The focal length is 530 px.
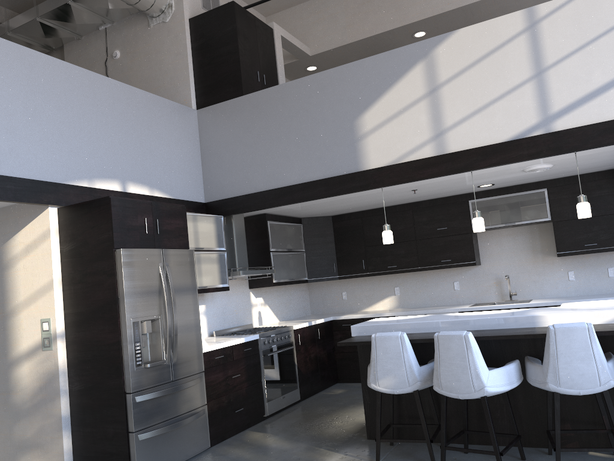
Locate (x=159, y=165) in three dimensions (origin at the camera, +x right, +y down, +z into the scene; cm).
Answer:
(-153, -76, 553)

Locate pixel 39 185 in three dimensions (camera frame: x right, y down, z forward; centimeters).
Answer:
(-213, -43, 425)

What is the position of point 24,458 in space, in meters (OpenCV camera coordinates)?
(-2.34, 1.81, 4.39)

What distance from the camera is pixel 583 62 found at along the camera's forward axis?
4324 mm

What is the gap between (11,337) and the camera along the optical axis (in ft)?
14.8

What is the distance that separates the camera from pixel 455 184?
5.92m

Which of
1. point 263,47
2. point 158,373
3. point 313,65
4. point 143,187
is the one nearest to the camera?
point 158,373

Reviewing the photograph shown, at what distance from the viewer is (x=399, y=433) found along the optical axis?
437 cm

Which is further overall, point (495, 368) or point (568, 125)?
point (568, 125)

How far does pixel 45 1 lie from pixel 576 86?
6033mm

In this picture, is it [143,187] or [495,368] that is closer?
[495,368]

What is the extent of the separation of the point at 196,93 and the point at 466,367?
4467mm

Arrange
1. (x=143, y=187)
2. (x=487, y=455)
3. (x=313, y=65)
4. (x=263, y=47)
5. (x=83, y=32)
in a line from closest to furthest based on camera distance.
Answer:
(x=487, y=455)
(x=143, y=187)
(x=263, y=47)
(x=83, y=32)
(x=313, y=65)

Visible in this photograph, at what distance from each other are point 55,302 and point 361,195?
10.8 feet

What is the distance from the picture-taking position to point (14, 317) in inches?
177

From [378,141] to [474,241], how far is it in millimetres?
2339

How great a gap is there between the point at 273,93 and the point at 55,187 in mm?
2454

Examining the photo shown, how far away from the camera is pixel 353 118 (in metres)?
5.27

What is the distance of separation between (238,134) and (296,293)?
2744mm

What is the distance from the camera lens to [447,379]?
3.54 m

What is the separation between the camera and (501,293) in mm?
6770

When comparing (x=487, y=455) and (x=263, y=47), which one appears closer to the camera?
(x=487, y=455)

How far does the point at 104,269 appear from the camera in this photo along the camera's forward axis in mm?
4119
